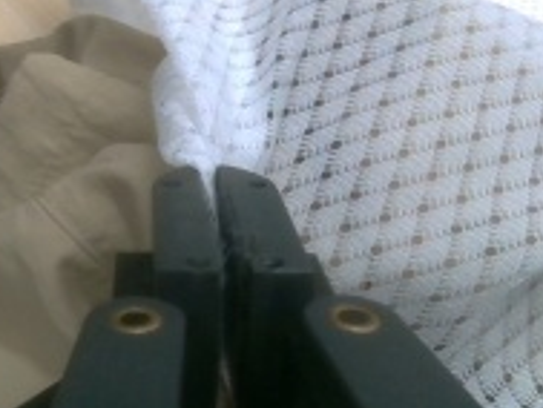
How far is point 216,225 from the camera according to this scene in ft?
0.294

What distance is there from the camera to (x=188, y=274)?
78 millimetres

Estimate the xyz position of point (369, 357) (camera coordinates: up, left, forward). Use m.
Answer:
(-0.015, -0.009, 0.067)

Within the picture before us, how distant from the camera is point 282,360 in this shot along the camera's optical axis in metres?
0.081

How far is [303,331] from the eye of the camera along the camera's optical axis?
0.238 feet

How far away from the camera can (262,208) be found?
95mm

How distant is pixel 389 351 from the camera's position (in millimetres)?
68

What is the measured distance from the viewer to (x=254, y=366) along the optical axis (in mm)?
81

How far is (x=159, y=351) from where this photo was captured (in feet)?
0.210

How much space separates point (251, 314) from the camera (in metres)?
0.080
